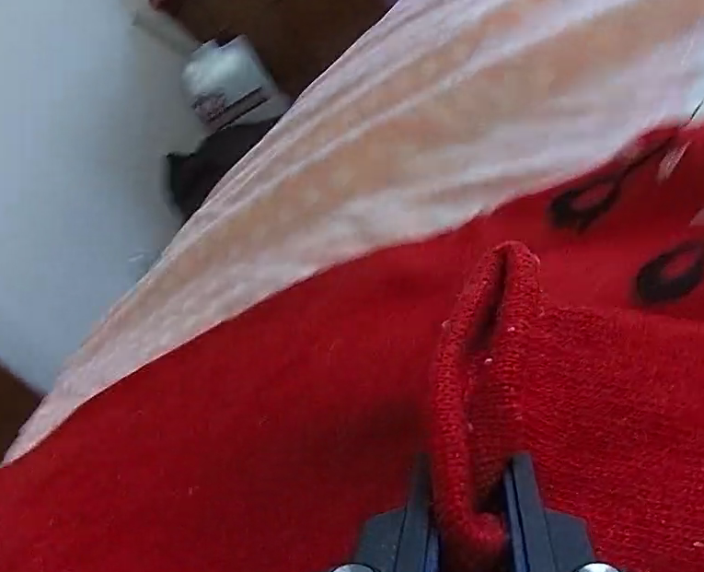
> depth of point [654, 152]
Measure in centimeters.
Approx. 15.1cm
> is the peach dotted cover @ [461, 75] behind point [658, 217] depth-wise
Yes
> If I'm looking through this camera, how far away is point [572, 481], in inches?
Approx. 3.9in
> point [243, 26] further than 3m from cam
No
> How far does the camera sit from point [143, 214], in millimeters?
Approx. 1696mm
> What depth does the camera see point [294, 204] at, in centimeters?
Approx. 26.0cm
